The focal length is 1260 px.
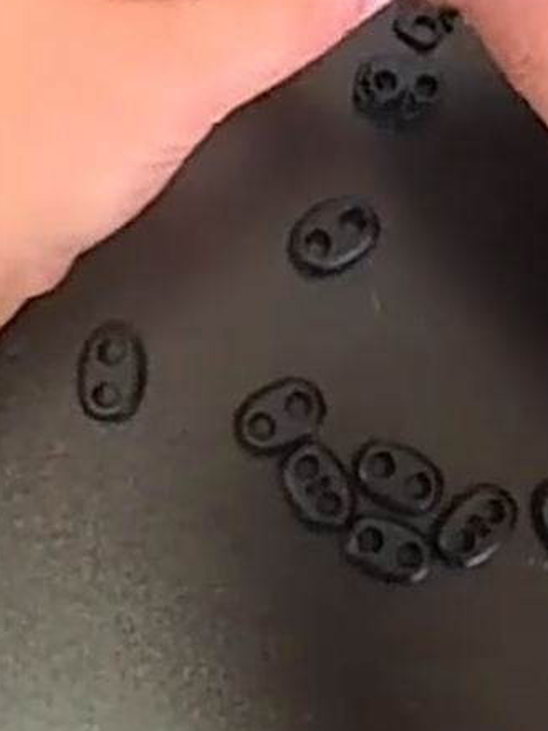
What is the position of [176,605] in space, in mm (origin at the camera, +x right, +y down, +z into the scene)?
(-32, 78, 409)

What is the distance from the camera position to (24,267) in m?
0.249

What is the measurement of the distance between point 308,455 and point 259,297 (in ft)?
0.371

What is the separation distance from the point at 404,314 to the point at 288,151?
0.206 ft

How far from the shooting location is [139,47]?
0.233m

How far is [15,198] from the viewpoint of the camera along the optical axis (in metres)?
0.236

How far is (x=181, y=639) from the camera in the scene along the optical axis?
40.9 centimetres

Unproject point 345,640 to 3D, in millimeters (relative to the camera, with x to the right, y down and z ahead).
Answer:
(24, 94, 425)

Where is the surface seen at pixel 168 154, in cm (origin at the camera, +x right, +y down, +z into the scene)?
(-1.9, -3.8, 24.5)

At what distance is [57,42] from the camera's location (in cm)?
23.2

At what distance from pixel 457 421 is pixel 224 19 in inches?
8.27

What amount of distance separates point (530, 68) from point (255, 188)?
0.162 meters

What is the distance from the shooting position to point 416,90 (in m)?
0.314

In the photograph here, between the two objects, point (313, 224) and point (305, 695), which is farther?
point (305, 695)

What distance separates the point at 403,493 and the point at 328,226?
66 millimetres

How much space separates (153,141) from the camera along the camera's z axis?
242mm

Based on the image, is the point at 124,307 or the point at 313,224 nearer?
the point at 313,224

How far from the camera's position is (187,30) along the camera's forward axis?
0.771 feet

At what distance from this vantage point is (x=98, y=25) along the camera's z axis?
0.232 meters

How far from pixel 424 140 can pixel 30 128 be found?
18.0cm
